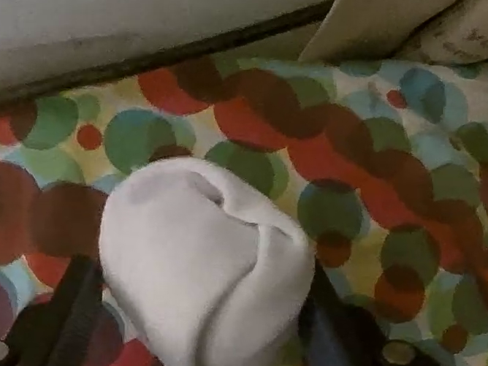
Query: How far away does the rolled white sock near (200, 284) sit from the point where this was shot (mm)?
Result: 85 millimeters
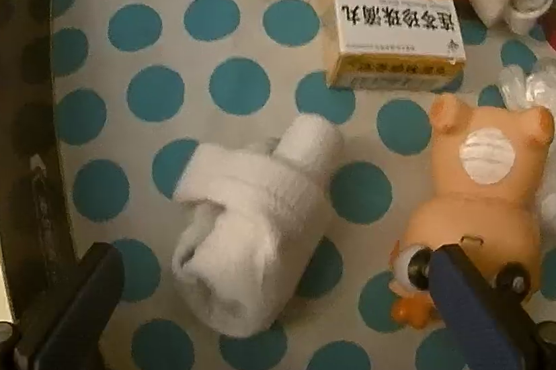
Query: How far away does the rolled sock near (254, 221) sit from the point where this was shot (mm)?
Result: 111 millimeters
